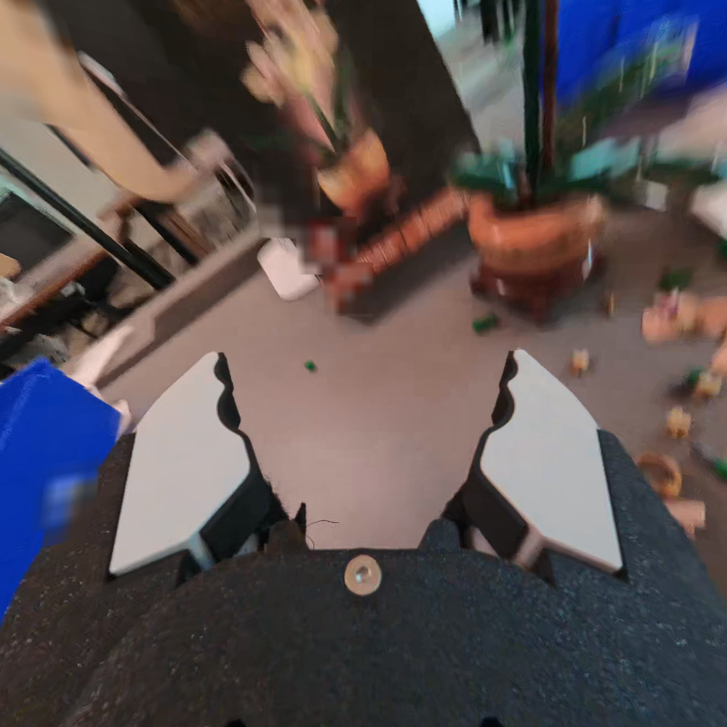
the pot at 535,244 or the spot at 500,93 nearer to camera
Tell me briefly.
The pot at 535,244 is closest.
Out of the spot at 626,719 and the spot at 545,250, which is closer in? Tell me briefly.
The spot at 626,719, it seems.
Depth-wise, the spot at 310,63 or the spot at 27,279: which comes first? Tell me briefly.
Going with the spot at 310,63.
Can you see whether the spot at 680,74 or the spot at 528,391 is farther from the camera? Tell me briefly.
That would be the spot at 680,74.
